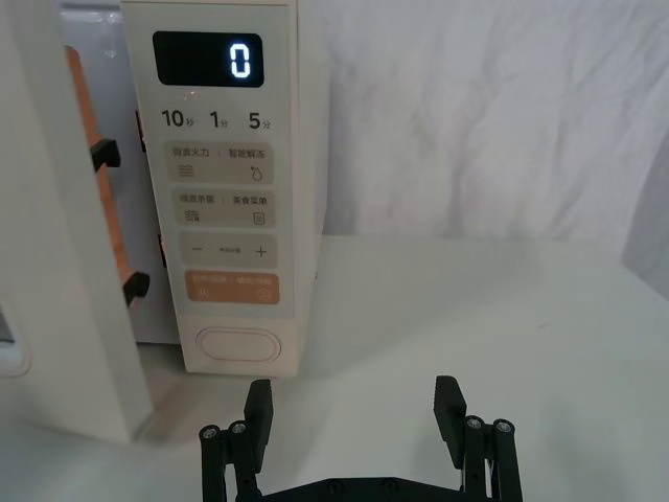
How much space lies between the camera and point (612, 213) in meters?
0.613

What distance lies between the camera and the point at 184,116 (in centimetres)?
21.2

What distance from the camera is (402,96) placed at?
536mm

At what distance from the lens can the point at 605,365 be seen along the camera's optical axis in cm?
33.3

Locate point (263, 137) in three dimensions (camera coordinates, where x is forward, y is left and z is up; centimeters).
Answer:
(21.6, 3.9, 6.3)

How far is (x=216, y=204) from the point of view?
234 mm

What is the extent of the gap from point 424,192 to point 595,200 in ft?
0.837

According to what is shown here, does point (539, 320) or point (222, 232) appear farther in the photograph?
point (539, 320)

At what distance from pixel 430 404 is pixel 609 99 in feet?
1.631

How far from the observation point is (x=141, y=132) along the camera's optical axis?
0.224 metres

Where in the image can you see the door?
(63, 209)

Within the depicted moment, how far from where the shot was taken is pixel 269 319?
0.885ft

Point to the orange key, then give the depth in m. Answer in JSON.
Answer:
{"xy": [232, 288], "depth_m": 0.259}

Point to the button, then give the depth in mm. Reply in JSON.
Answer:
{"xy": [237, 343], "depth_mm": 280}

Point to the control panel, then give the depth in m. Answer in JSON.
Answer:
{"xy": [225, 178], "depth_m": 0.226}

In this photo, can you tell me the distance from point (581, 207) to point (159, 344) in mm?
596

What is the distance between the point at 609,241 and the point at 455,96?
0.340m

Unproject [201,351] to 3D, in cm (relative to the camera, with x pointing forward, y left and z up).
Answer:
(28.6, 9.5, -6.6)

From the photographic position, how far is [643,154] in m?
0.574

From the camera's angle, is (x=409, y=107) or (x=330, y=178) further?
(x=330, y=178)

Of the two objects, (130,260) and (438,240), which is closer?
(130,260)
